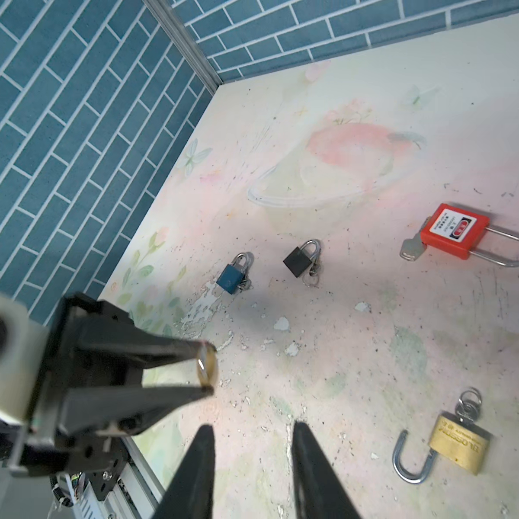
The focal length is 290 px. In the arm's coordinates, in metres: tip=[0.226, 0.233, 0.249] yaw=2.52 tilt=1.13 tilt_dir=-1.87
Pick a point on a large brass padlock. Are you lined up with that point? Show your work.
Large brass padlock: at (459, 440)
Spot straight below the gripper: (392, 458)
Error right in the image ≈ 0.054 m
Error up in the image ≈ 0.010 m
Image right, in the arm's axes = (cos(yaw), sin(yaw)) = (cos(2.52), sin(2.52)) = (-0.813, 0.582)
Image up, in the arm's axes = (-sin(yaw), cos(yaw)) = (-0.582, -0.813)
Move = error right × image right + error up × image up = 0.054 × (-0.813, 0.582) + 0.010 × (-0.582, -0.813) = (-0.050, 0.023) m
Goal = tip + move = (0.226, 0.233) + (-0.050, 0.023) = (0.176, 0.256) m
Distance to move = √((-0.050)² + 0.023²) = 0.055 m
Lined up (within 0.02 m)? 0.055 ≥ 0.02, so no
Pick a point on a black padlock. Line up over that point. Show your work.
Black padlock: at (297, 262)
Spot straight below the gripper: (392, 458)
Error right in the image ≈ -0.062 m
Error up in the image ≈ 0.210 m
Image right, in the arm's axes = (cos(yaw), sin(yaw)) = (cos(2.52), sin(2.52)) = (-0.813, 0.582)
Image up, in the arm's axes = (-sin(yaw), cos(yaw)) = (-0.582, -0.813)
Move = error right × image right + error up × image up = -0.062 × (-0.813, 0.582) + 0.210 × (-0.582, -0.813) = (-0.072, -0.207) m
Goal = tip + move = (0.226, 0.233) + (-0.072, -0.207) = (0.154, 0.026) m
Distance to move = √((-0.072)² + (-0.207)²) = 0.219 m
Lined up already (within 0.02 m)? 0.219 ≥ 0.02, so no
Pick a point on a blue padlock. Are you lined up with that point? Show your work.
Blue padlock: at (234, 278)
Spot straight below the gripper: (392, 458)
Error right in the image ≈ -0.165 m
Error up in the image ≈ 0.221 m
Image right, in the arm's axes = (cos(yaw), sin(yaw)) = (cos(2.52), sin(2.52)) = (-0.813, 0.582)
Image up, in the arm's axes = (-sin(yaw), cos(yaw)) = (-0.582, -0.813)
Move = error right × image right + error up × image up = -0.165 × (-0.813, 0.582) + 0.221 × (-0.582, -0.813) = (0.006, -0.276) m
Goal = tip + move = (0.226, 0.233) + (0.006, -0.276) = (0.232, -0.043) m
Distance to move = √(0.006² + (-0.276)²) = 0.276 m
Lined up (within 0.02 m)? 0.276 ≥ 0.02, so no
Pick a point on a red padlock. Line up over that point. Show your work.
Red padlock: at (456, 228)
Spot straight below the gripper: (392, 458)
Error right in the image ≈ 0.110 m
Error up in the image ≈ 0.180 m
Image right, in the arm's axes = (cos(yaw), sin(yaw)) = (cos(2.52), sin(2.52)) = (-0.813, 0.582)
Image up, in the arm's axes = (-sin(yaw), cos(yaw)) = (-0.582, -0.813)
Move = error right × image right + error up × image up = 0.110 × (-0.813, 0.582) + 0.180 × (-0.582, -0.813) = (-0.194, -0.082) m
Goal = tip + move = (0.226, 0.233) + (-0.194, -0.082) = (0.032, 0.151) m
Distance to move = √((-0.194)² + (-0.082)²) = 0.211 m
Lined up already (within 0.02 m)? 0.211 ≥ 0.02, so no
